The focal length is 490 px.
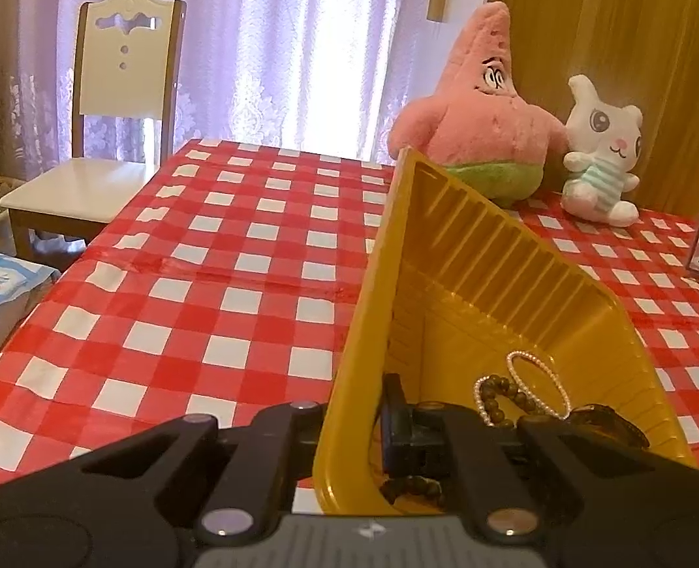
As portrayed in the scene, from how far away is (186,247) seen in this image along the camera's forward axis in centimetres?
39.4

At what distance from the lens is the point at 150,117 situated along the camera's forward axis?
1.323 metres

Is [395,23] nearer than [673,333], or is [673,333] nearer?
[673,333]

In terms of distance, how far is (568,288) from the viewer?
1.055ft

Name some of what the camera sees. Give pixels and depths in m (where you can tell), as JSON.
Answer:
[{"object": "pink star plush", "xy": [482, 125], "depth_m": 0.484}, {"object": "white pearl bracelet", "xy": [538, 380]}, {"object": "table", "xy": [228, 308], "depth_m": 0.340}, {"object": "yellow tray", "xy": [489, 269], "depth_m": 0.327}]

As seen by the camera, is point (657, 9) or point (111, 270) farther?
point (657, 9)

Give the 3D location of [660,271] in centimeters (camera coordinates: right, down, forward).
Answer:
(36.2, -1.1, 48.4)

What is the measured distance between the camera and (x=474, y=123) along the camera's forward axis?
48.6cm

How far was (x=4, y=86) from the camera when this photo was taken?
135.4 cm

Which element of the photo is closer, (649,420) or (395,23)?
(649,420)

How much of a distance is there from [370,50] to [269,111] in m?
0.357

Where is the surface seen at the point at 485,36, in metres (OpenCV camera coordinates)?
(0.155, -0.285, 0.494)

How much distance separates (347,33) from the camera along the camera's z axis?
128.7cm

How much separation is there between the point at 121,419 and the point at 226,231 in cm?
22.3

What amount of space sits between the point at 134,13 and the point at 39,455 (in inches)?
55.20

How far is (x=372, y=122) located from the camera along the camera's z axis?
1.416 m

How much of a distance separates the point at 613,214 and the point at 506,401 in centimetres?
40.3

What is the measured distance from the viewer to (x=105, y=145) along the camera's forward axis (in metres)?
1.442
